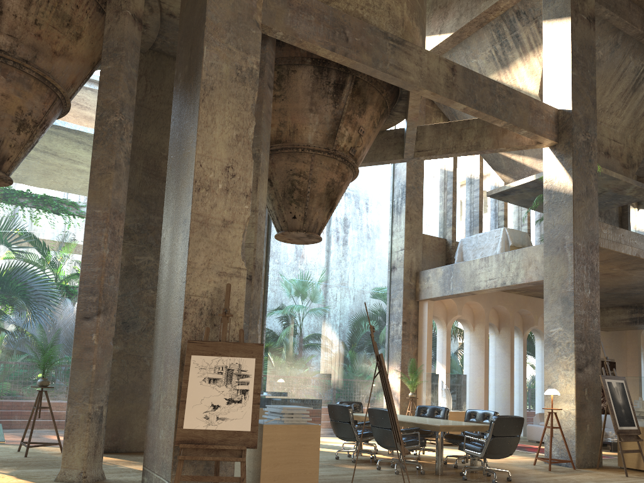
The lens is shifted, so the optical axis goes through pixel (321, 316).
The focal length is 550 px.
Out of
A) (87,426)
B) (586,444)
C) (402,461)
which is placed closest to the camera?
(87,426)

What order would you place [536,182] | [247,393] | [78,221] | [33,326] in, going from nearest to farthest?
[247,393]
[536,182]
[33,326]
[78,221]

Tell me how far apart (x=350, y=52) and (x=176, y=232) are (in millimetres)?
3887

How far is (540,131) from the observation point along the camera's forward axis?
9.74 m

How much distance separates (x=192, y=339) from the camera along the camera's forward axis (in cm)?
532

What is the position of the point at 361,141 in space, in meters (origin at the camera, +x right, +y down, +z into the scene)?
(0.66, -2.91, 9.23)

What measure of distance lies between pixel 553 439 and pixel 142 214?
777 centimetres

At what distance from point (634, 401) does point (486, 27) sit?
3454 cm

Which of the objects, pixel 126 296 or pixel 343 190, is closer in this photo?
pixel 126 296

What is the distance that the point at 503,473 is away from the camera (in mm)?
8191

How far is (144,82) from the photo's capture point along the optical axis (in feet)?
29.1

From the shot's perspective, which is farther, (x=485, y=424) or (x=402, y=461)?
(x=485, y=424)

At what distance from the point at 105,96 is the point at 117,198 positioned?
1.24 metres

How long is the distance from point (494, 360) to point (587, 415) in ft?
145

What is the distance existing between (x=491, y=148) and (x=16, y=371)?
104 feet

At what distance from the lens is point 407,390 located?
520 inches

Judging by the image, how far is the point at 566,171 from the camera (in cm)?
977

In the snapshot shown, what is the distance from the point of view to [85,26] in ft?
23.5

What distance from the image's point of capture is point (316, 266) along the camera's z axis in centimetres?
5518

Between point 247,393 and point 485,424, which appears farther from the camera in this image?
point 485,424

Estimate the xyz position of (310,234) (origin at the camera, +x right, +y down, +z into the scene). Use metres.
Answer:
(-0.18, -1.36, 9.24)

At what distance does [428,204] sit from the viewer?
202 ft

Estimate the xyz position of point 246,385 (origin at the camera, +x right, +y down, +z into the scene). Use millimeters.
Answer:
(-671, 622, 4936)
